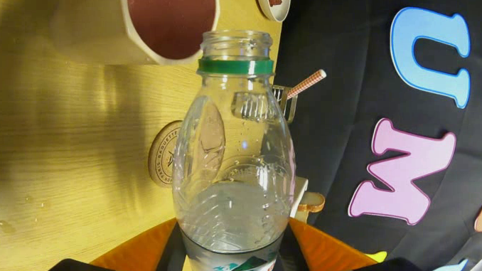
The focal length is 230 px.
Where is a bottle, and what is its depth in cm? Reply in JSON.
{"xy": [234, 158], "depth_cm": 9.3}
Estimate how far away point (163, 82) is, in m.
0.261
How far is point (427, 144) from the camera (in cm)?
51.1
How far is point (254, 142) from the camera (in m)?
0.094
